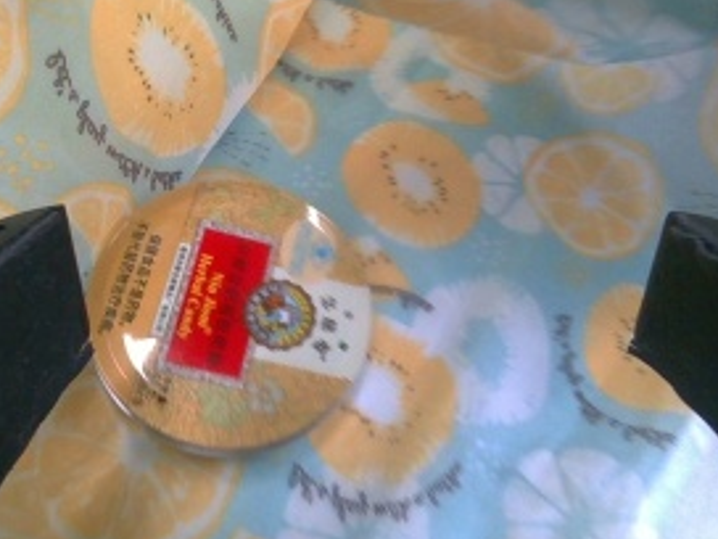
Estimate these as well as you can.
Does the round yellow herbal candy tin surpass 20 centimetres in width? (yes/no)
No
